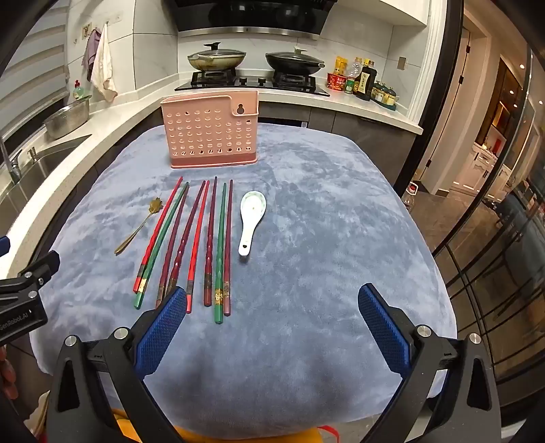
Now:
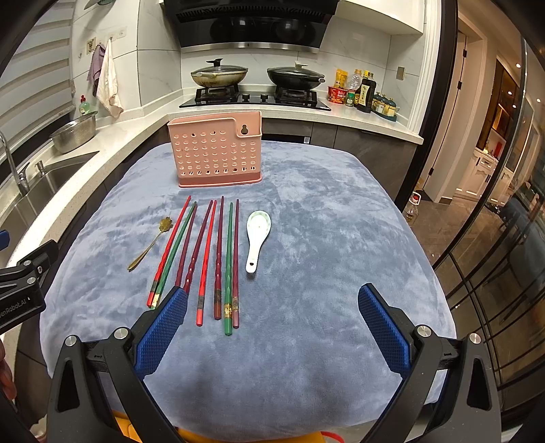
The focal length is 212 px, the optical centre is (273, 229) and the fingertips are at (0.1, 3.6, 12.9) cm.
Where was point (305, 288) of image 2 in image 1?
[302, 273]
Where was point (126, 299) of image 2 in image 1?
[113, 284]
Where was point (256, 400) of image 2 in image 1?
[249, 395]
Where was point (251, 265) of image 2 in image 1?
[244, 248]
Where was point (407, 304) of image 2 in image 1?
[409, 294]
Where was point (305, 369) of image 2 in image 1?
[302, 362]
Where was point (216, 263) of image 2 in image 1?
[207, 245]
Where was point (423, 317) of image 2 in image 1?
[425, 308]
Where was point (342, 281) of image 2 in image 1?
[340, 267]
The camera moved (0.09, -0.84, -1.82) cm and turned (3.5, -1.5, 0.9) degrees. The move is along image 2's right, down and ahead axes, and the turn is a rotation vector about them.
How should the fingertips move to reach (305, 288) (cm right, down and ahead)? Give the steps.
In image 1: (302, 273)
Lens distortion: small
Corrected for the turn = (302, 273) rotated by (-3.5, 1.5, -0.9) degrees = (309, 286)
Disparity in x = 309 − 305 = 4 px, too small to triangulate
Estimated depth ≈ 26.7 cm
Right of the camera ≈ 4.2 cm
Down from the camera ≈ 7.8 cm
From the fingertips = (right, down, depth) − fingertips = (4.2, 7.8, 26.7) − (0.1, 3.6, 12.9) = (4.1, 4.2, 13.8) cm
Between the fingers? no
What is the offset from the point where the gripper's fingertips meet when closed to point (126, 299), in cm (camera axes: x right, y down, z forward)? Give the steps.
In image 1: (113, 284)
Lens distortion: too large to triangulate
Estimated depth ≈ 23.0 cm
Right of the camera ≈ -20.4 cm
Down from the camera ≈ 9.7 cm
From the fingertips = (right, down, depth) − fingertips = (-20.4, 9.7, 23.0) − (0.1, 3.6, 12.9) = (-20.5, 6.1, 10.1) cm
Between the fingers? no
